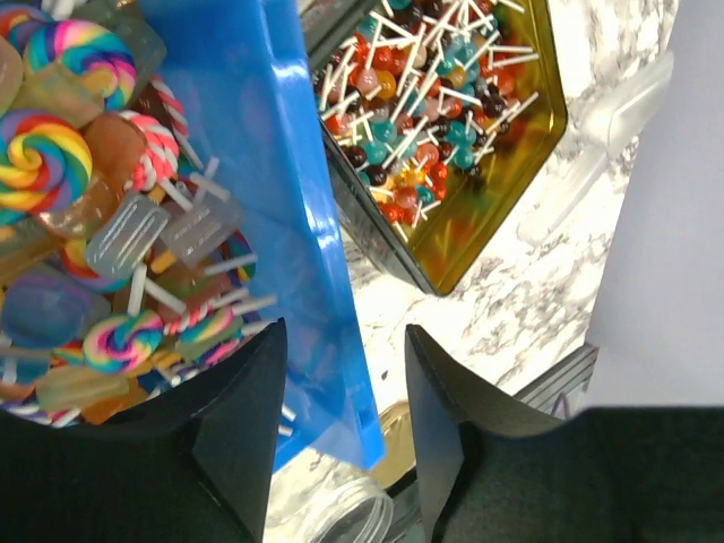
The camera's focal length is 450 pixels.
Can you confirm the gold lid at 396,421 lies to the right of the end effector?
Yes
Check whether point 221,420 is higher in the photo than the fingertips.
No
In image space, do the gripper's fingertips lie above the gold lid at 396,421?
Yes
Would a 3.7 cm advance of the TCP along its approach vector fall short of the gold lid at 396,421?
Yes
